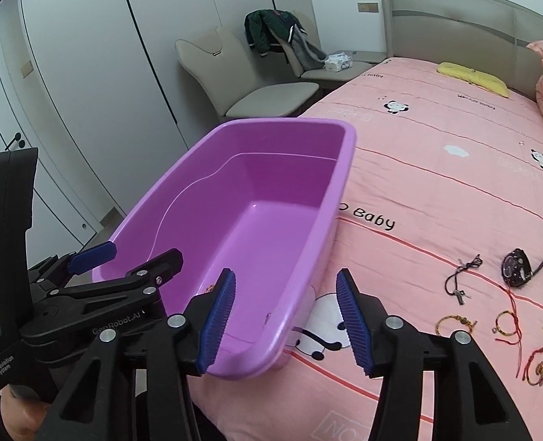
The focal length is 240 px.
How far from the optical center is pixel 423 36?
37.86 inches

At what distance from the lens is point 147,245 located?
0.306 meters

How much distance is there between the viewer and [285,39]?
1114mm

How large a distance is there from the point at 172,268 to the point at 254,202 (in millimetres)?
364

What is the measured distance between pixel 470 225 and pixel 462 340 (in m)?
0.430

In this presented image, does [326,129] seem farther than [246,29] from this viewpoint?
No

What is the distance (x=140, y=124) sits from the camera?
39.63 inches

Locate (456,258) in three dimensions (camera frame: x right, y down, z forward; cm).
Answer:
(31.4, 6.5, 31.7)

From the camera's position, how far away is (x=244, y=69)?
3.714ft

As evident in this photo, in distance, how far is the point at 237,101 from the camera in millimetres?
1147

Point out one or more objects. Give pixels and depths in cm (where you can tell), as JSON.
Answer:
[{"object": "black cord pendant", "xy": [459, 294]}, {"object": "gold bracelet", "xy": [453, 323]}, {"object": "purple plastic tub", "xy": [284, 125], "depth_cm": 37.3}, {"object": "black watch", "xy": [517, 267]}]

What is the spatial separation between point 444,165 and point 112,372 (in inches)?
26.09

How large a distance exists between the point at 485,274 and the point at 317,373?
0.324 m

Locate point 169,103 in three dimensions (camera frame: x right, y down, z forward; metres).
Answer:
(-0.545, -0.609, 1.071)

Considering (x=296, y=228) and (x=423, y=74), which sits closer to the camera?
(x=296, y=228)

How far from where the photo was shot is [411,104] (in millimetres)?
704

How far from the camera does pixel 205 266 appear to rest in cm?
42.1

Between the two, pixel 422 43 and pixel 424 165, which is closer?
pixel 424 165
